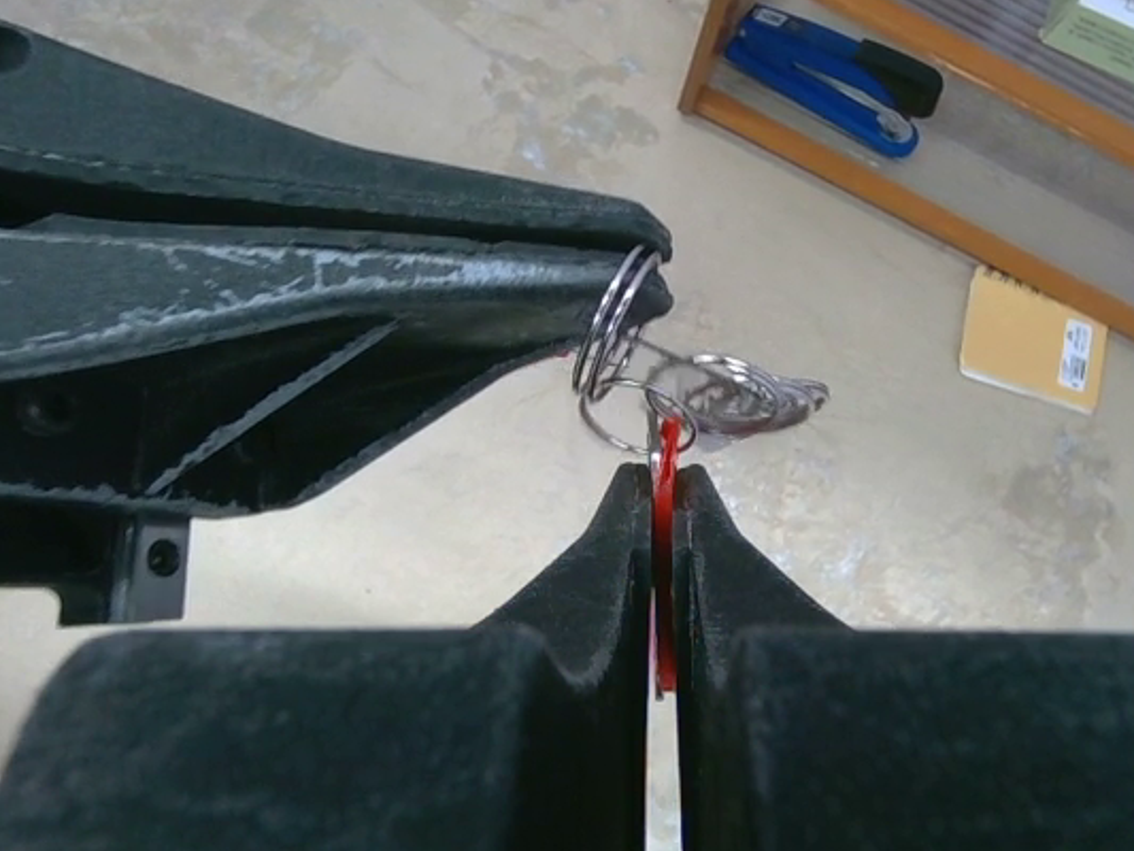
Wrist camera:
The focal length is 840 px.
(1) In which direction, left or right, would the blue stapler need to slide to be horizontally centred in this wrist-camera image?
Solution: Left.
(2) Across the image, toward the blue stapler, which way does the yellow notepad need to go? Left or right?
Solution: Left.
(3) Determine whether the yellow notepad is down or up from the blue stapler in the image.
Solution: Down.
